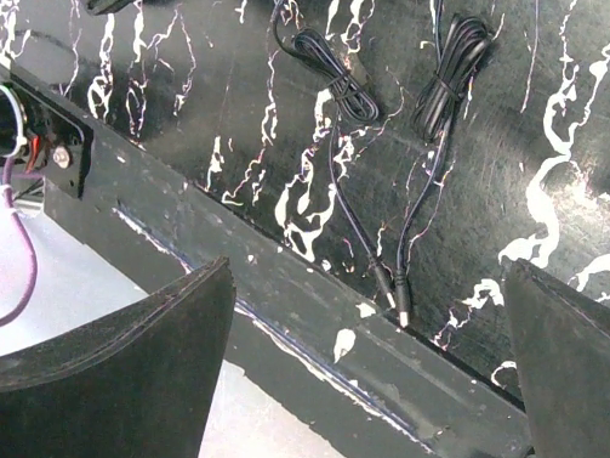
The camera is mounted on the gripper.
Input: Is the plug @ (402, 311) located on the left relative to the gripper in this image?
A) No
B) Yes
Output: A
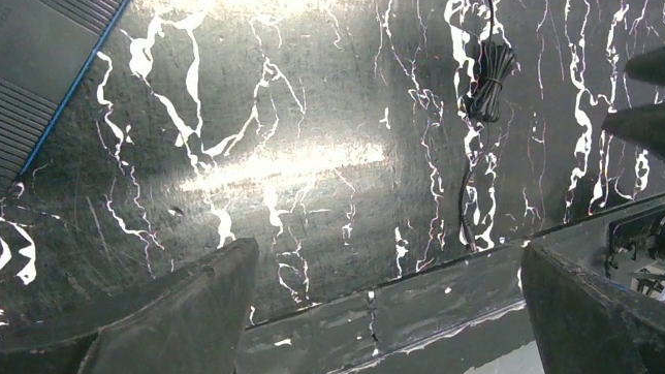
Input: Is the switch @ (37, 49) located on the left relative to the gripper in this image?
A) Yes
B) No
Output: A
